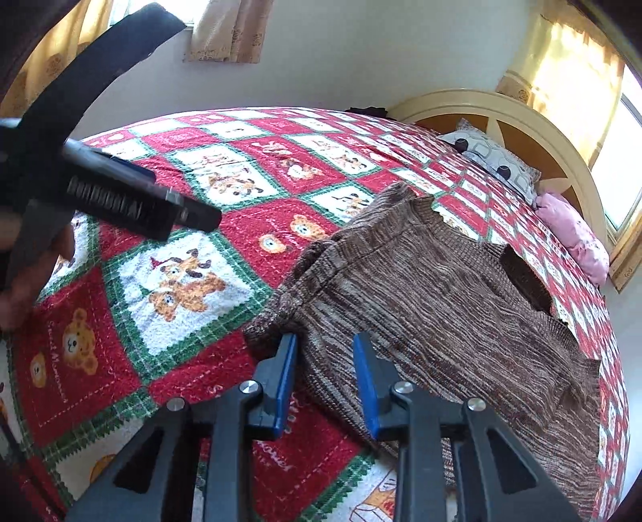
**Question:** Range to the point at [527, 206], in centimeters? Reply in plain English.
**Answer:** The range from the camera to the point at [527, 206] is 82.0 centimeters.

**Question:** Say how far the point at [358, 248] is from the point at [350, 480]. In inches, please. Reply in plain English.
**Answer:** distance from the point at [358, 248] to the point at [350, 480] is roughly 5.6 inches

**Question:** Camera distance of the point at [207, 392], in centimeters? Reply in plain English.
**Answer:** The point at [207, 392] appears at a camera distance of 9.9 centimeters.

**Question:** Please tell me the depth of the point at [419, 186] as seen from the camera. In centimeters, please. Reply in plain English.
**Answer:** From the lens, the point at [419, 186] is about 34.9 centimeters away.

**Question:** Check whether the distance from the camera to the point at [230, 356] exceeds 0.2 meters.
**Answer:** no

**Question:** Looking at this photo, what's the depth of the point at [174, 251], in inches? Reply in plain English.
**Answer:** The point at [174, 251] has a depth from the camera of 5.7 inches.

